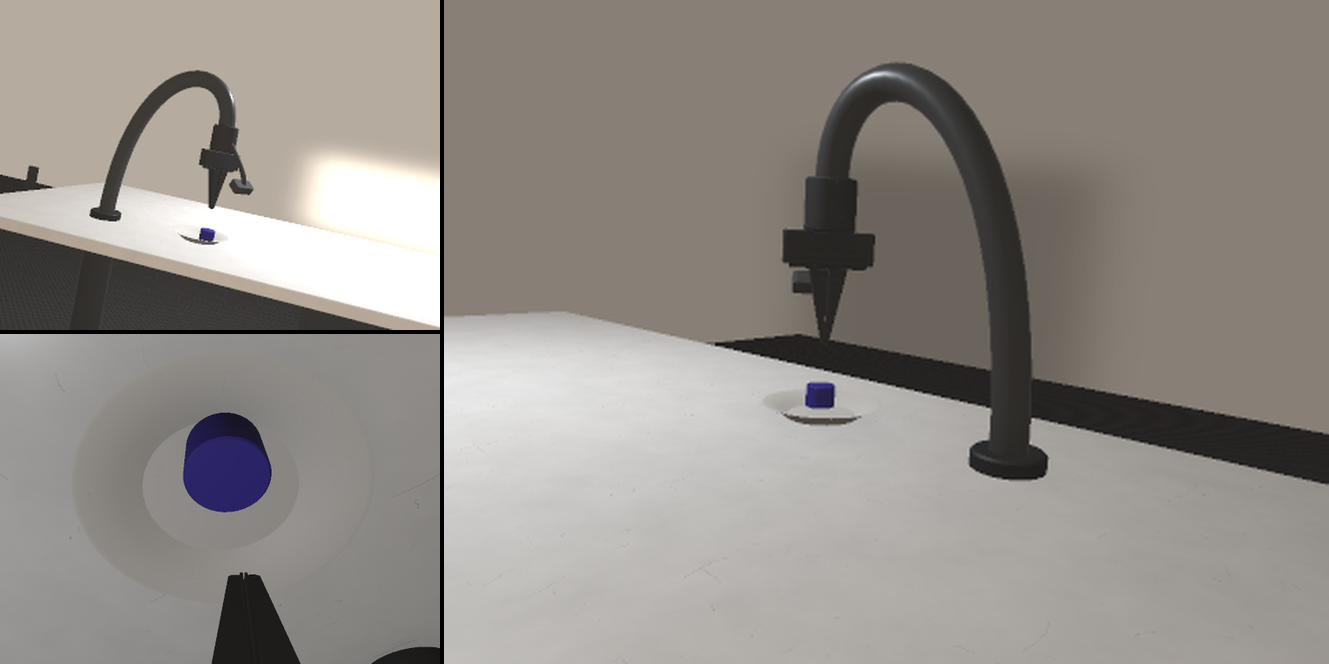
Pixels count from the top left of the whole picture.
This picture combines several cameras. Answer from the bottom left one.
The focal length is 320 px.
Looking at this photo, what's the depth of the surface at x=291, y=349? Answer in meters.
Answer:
approx. 0.156 m
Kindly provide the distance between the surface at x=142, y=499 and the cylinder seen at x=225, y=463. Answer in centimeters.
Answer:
approx. 7.3 cm
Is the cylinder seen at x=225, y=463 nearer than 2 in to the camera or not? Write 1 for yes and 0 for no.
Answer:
0
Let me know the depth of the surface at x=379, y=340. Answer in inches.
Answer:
approx. 6.1 in
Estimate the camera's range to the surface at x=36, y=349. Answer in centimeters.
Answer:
approx. 14.9 cm
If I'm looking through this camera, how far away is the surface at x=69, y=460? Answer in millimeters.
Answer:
approx. 184 mm
